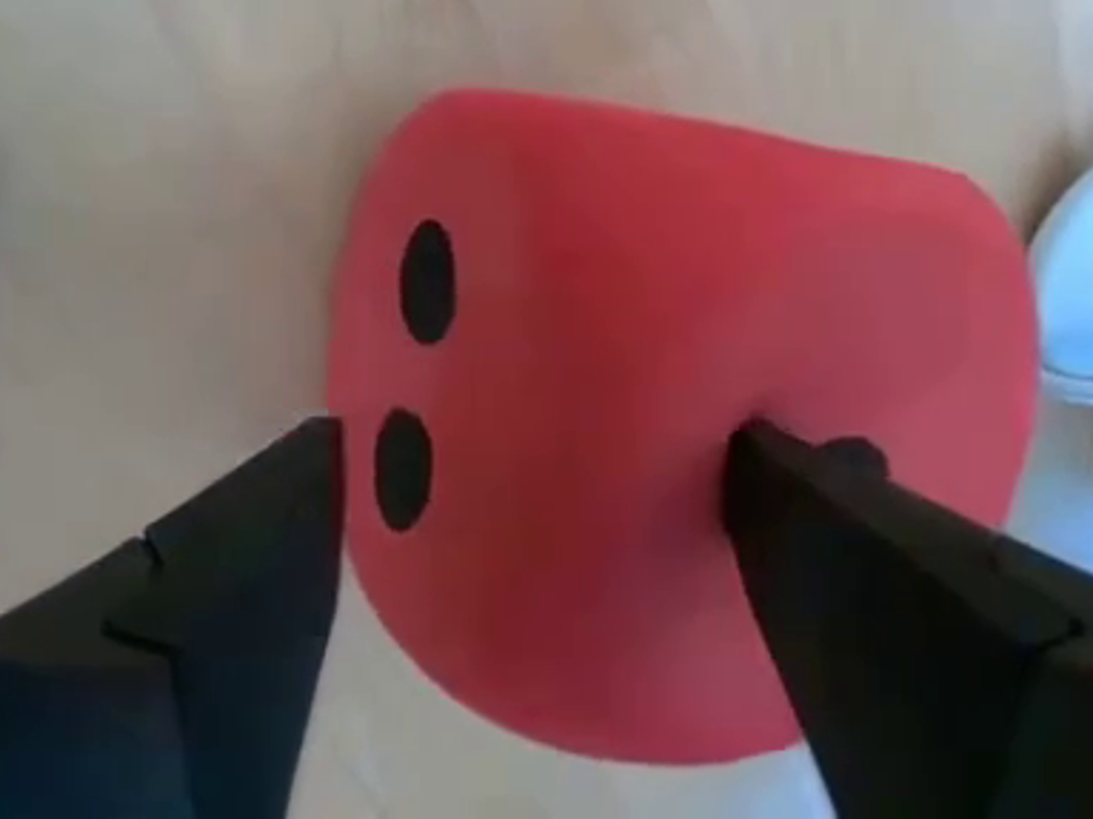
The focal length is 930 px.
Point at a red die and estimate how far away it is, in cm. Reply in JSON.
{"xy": [694, 477], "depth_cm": 10.0}
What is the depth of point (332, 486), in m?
0.094
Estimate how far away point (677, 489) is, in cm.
10.0
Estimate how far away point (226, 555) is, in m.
0.071
